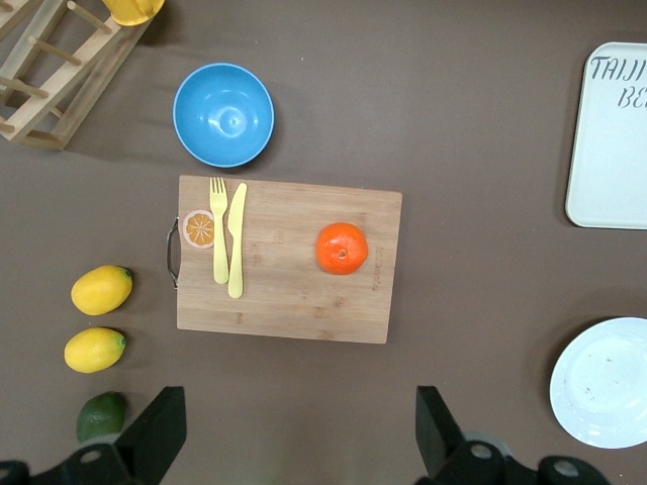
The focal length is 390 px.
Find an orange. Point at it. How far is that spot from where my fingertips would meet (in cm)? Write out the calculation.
Where the fingertips would meet: at (302, 394), depth ≈ 16.4 cm
Orange: at (342, 247), depth ≈ 53.5 cm
Forward = object depth − fingertip depth = 53.5 − 16.4 = 37.1 cm
Right of the fingertips ≈ 3.1 cm
Down from the fingertips ≈ -6.2 cm
Total distance = √(forward² + right² + down²) = √(37.1² + 3.1² + (-6.2)²) = 37.7 cm
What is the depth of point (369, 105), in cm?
57.3
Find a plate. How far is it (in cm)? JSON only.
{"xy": [598, 381], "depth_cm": 63.8}
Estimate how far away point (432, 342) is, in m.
0.63
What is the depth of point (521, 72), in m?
0.57
